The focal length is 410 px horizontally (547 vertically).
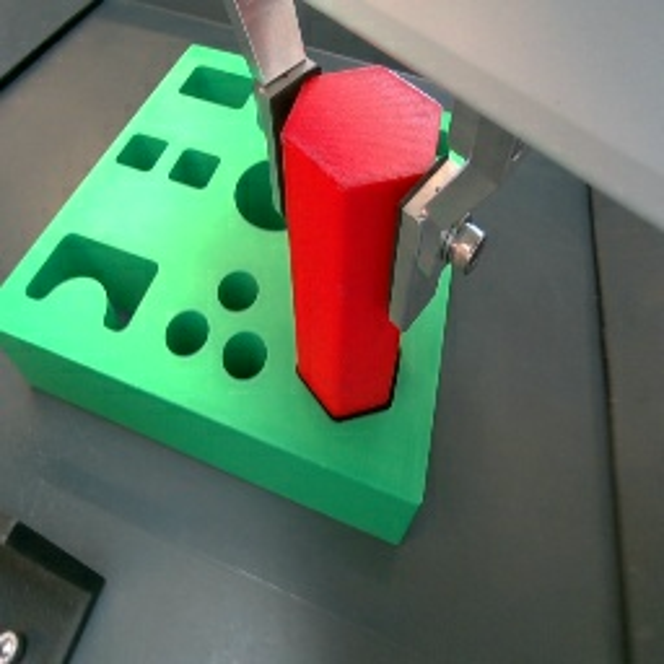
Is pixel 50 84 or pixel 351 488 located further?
pixel 50 84

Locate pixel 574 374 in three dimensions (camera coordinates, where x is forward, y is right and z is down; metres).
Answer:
(0.262, 0.163, 0.021)

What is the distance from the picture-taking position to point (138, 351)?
19.4 cm

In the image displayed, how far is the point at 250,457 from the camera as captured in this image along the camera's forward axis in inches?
7.67

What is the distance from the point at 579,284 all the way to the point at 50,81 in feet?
1.59

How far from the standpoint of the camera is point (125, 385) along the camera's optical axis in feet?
0.62

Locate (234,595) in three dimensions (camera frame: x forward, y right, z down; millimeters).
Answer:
(193, -43, 95)

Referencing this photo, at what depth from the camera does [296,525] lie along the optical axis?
0.691 ft

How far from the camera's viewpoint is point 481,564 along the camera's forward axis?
206 millimetres

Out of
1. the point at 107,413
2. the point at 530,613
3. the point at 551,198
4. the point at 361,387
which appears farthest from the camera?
the point at 551,198

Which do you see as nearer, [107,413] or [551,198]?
[107,413]

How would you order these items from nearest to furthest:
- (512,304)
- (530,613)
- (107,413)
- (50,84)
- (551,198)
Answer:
(530,613) < (107,413) < (512,304) < (551,198) < (50,84)

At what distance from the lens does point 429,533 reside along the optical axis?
212 mm

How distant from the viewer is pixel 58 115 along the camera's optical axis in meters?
0.36

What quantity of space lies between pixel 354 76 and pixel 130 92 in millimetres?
327

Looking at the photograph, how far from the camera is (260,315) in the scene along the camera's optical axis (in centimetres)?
20.8

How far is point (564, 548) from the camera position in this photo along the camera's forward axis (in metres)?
0.21

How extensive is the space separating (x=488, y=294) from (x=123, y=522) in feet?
0.84

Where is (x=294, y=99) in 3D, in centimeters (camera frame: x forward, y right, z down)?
(14.0, -1.0, -6.1)

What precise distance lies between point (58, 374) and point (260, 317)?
10.9 cm

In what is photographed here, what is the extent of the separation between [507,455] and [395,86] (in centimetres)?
17.2

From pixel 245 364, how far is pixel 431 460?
113mm
